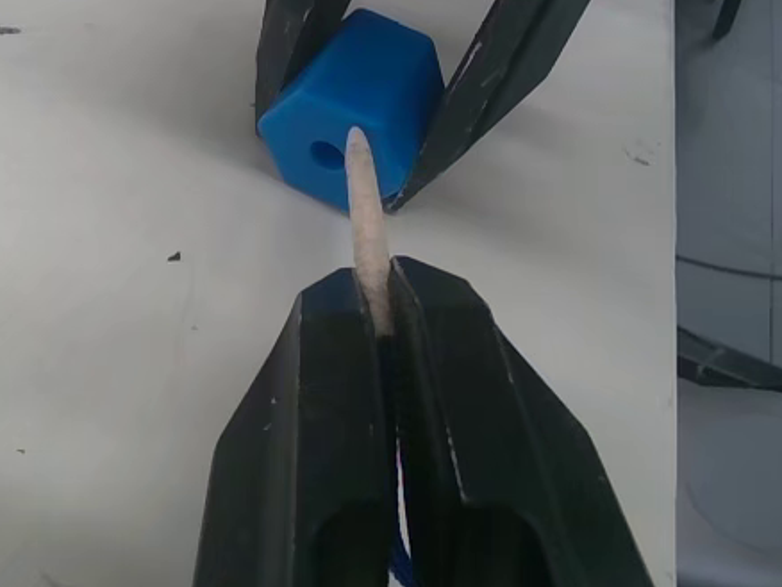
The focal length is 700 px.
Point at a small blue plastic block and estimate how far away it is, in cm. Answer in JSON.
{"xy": [374, 79], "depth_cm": 14.6}
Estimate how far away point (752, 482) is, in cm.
27.2
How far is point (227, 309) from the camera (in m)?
0.152
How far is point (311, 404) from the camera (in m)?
0.065
